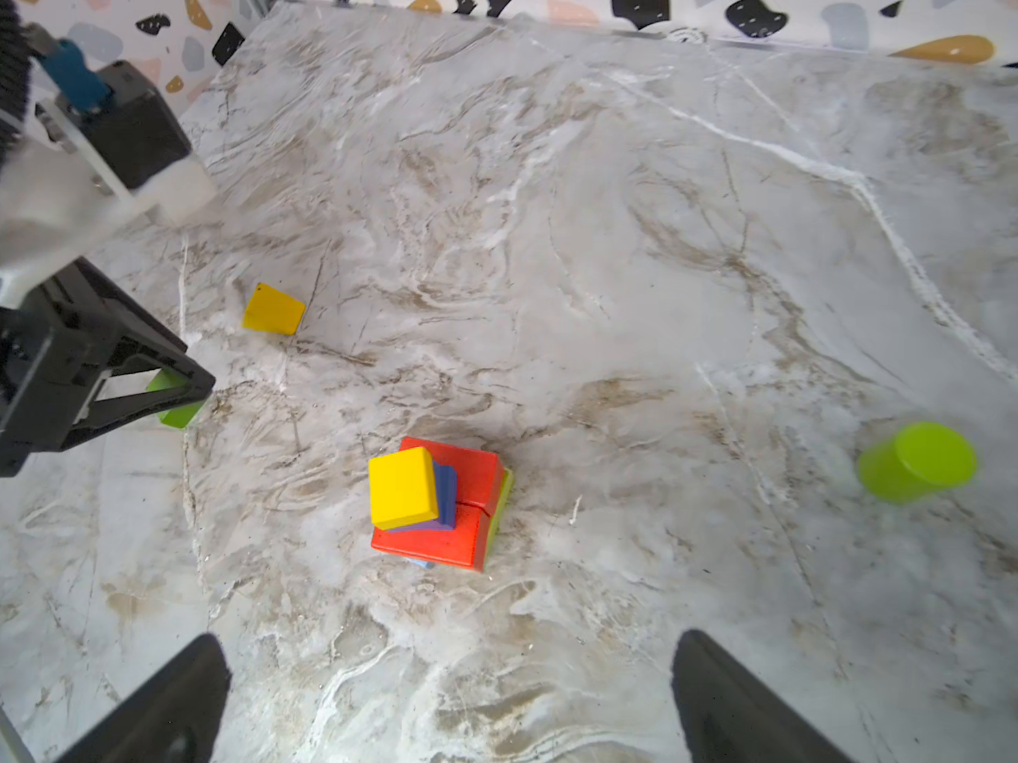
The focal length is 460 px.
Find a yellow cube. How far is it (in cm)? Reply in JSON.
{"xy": [403, 493], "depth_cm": 21.6}
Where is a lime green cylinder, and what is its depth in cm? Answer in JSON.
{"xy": [923, 461], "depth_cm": 21.4}
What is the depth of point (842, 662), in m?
0.22
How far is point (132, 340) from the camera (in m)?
0.20
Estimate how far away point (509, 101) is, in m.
0.44
